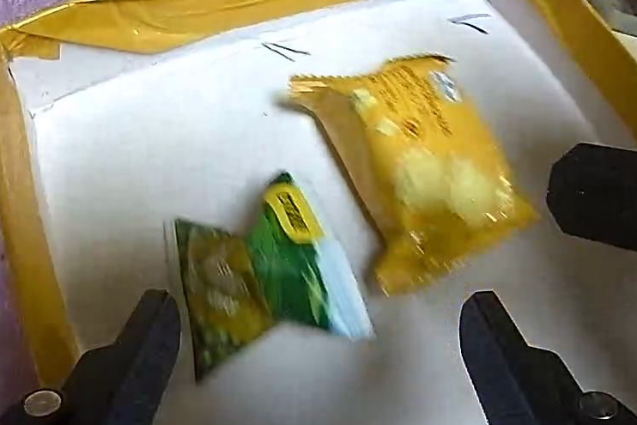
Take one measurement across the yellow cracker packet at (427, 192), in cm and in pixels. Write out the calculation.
Real size ~ 7.0 cm
Opposite edges: (367, 73), (462, 261)
Size in the image = sqrt((462 - 367)**2 + (261 - 73)**2) = 211 px
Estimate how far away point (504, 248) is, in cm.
18.4
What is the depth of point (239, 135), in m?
0.187
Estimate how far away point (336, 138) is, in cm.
18.2
